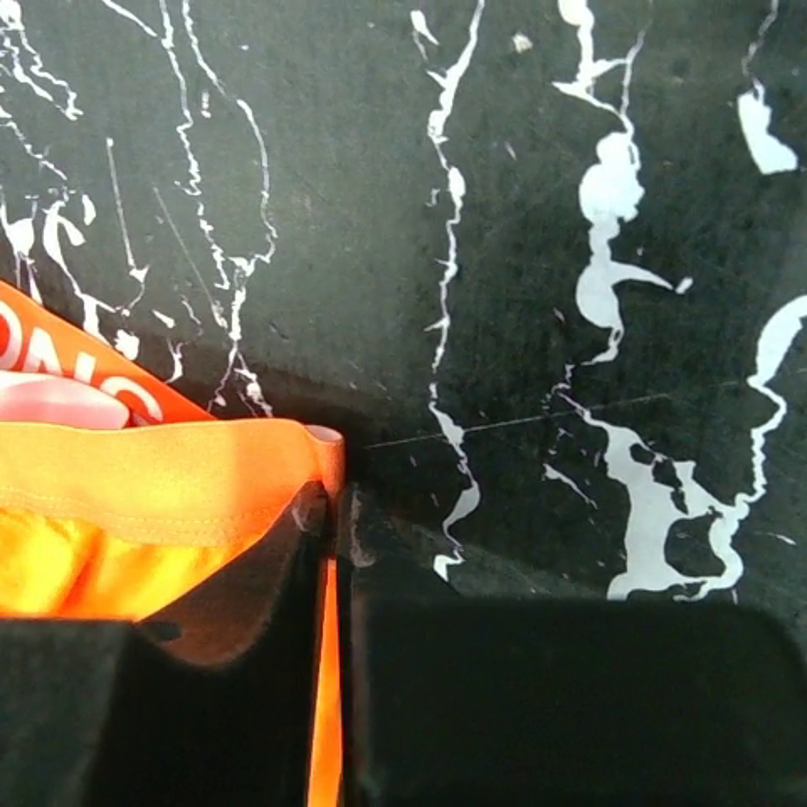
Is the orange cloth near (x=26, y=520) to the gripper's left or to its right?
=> Confirmed: left.
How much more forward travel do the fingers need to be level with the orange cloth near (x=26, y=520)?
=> Roughly 0.5 inches ahead of the tips.
